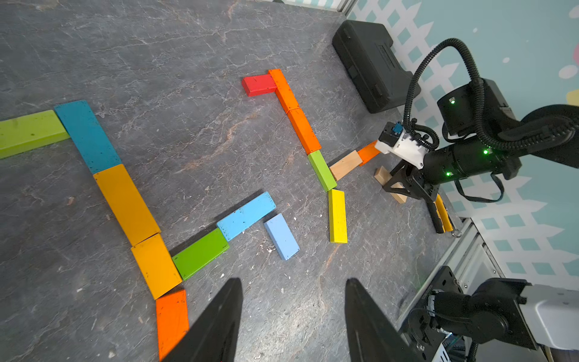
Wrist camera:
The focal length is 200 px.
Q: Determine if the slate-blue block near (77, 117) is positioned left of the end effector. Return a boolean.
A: true
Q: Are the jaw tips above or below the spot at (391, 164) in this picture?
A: below
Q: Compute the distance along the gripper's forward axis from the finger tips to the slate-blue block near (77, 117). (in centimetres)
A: 18.0 centimetres
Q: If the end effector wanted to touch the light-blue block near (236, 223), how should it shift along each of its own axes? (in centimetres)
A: left: 7.7 centimetres; down: 9.3 centimetres; forward: 16.0 centimetres
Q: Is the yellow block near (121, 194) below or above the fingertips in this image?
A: above
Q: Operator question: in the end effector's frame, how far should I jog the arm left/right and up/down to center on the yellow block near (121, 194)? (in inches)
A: left: 7.8 inches; down: 1.4 inches
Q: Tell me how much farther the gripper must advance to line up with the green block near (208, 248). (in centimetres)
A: 12.6 centimetres
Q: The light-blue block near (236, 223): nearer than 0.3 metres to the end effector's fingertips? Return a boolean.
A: true
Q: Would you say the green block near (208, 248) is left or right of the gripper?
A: left
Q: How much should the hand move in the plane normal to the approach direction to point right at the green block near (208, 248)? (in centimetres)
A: left: 10.5 centimetres; down: 10.3 centimetres
